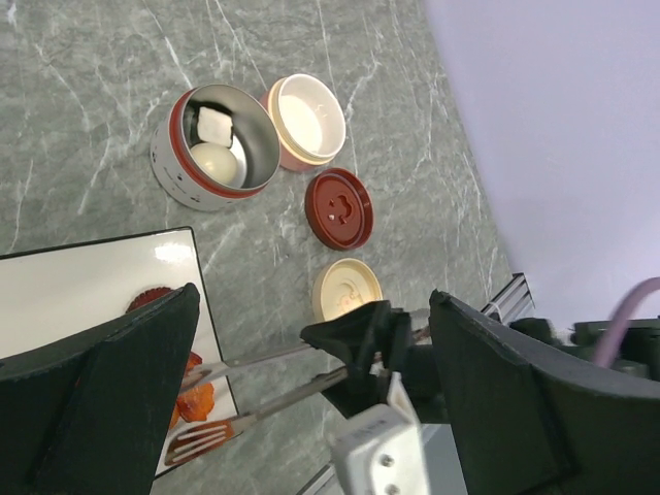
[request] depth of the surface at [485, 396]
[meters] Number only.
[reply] 0.095
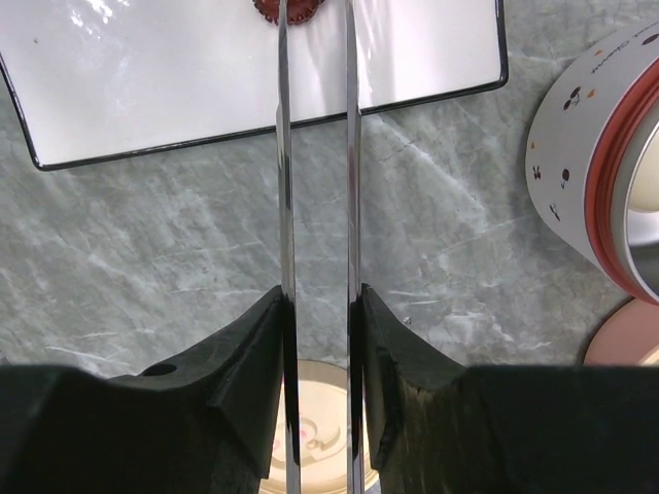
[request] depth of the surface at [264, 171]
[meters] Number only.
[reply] 0.212
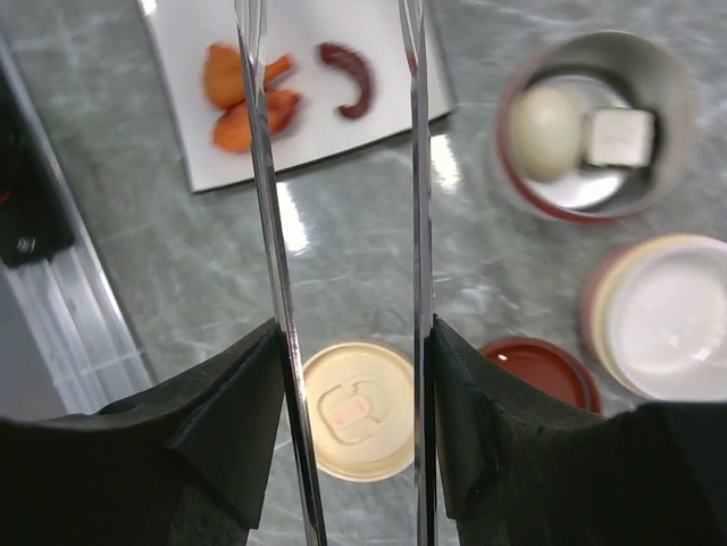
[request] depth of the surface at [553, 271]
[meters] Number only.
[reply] 0.351
